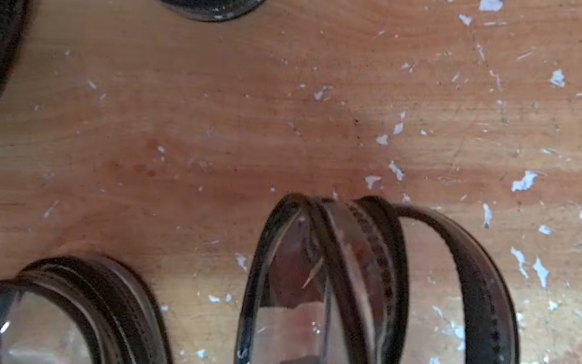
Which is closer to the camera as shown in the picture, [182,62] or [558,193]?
[558,193]

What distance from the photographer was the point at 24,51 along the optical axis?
22.0 centimetres

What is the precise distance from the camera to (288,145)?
7.57 inches

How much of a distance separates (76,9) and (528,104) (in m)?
0.20

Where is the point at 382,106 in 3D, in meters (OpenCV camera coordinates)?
(0.040, -0.030, 0.185)

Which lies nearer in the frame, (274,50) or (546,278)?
(546,278)

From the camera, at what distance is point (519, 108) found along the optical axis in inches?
6.84

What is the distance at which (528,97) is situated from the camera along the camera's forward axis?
0.568ft

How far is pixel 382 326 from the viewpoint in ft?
0.30

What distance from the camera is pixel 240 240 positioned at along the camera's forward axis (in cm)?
19.3

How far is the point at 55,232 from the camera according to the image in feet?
0.69

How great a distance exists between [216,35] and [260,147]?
0.05 meters

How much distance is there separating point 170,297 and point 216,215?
1.43 inches

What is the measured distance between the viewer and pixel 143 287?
20.0 cm

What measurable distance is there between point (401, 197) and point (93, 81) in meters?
0.14

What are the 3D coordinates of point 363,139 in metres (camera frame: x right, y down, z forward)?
(0.032, -0.017, 0.186)

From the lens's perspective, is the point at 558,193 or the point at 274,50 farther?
the point at 274,50

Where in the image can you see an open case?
(292, 293)
